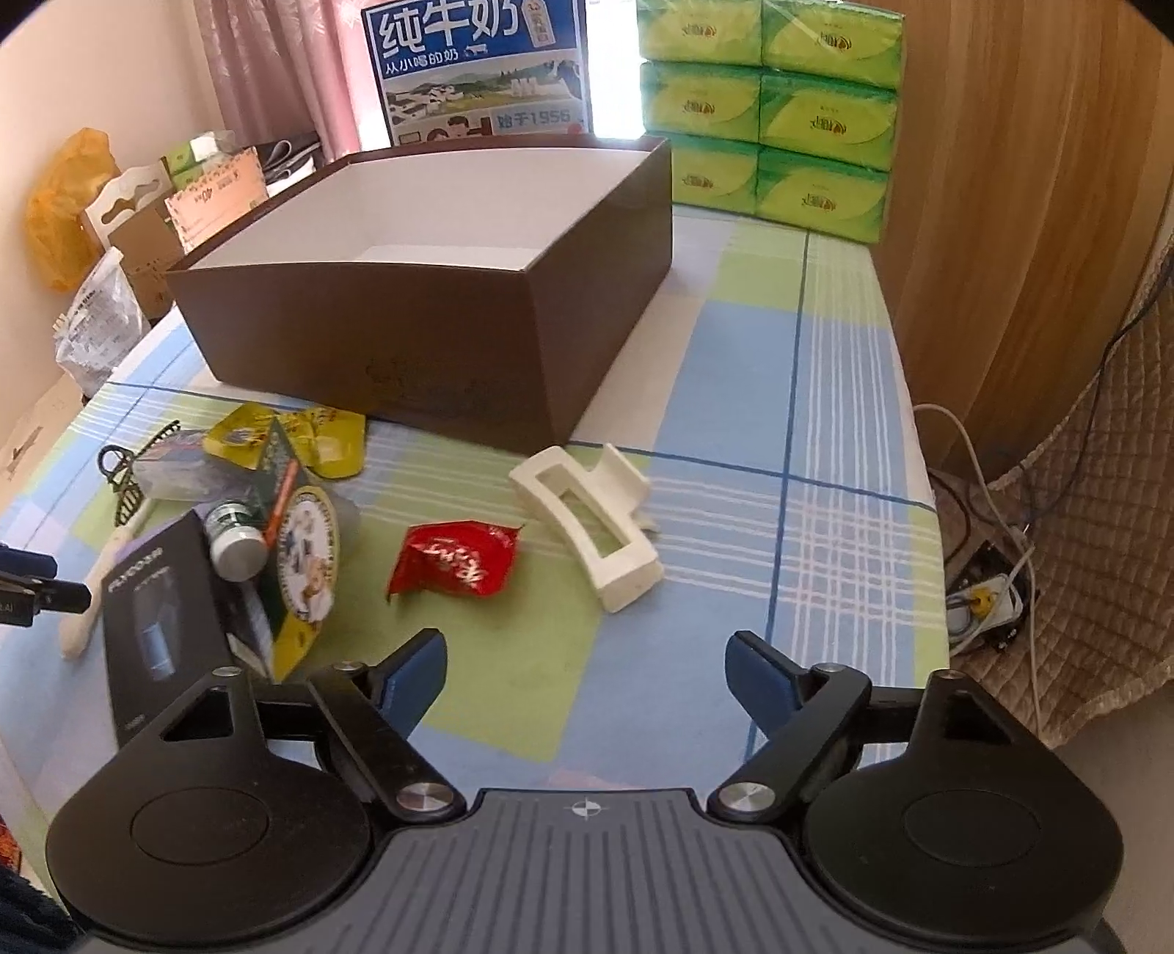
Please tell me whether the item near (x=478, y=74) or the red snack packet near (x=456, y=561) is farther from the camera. The item near (x=478, y=74).
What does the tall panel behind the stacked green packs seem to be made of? It seems to be made of wood or a wood-look board.
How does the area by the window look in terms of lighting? Very bright and overexposed
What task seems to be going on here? Probably picking up small items with a gripper, perhaps to put in a box
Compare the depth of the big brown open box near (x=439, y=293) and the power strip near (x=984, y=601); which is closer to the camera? The big brown open box.
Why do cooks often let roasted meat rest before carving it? Resting helps the meat keep more of its juices when it is cut.
